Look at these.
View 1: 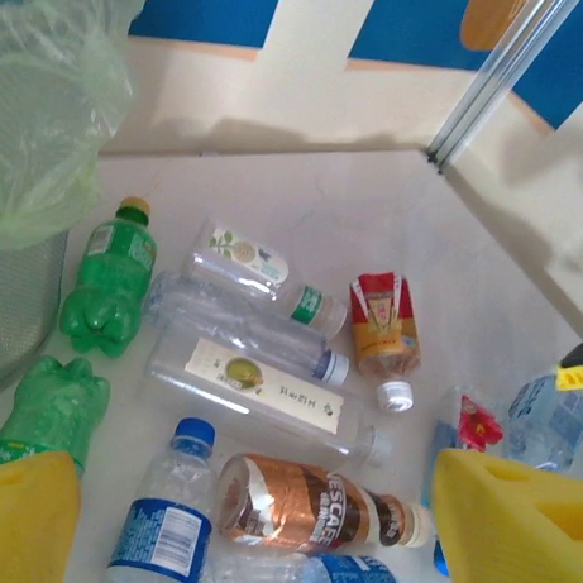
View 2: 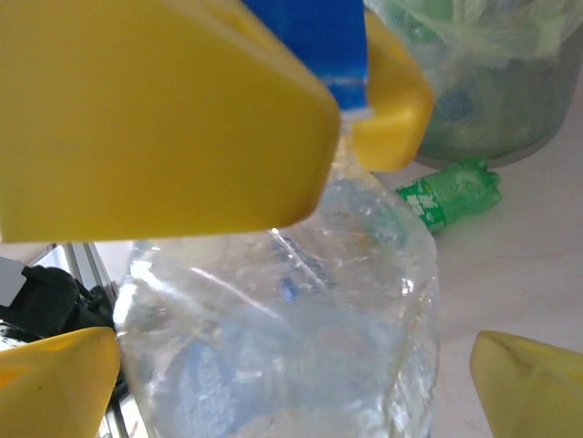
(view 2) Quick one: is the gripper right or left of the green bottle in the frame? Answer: Left.
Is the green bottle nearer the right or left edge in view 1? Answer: Left.
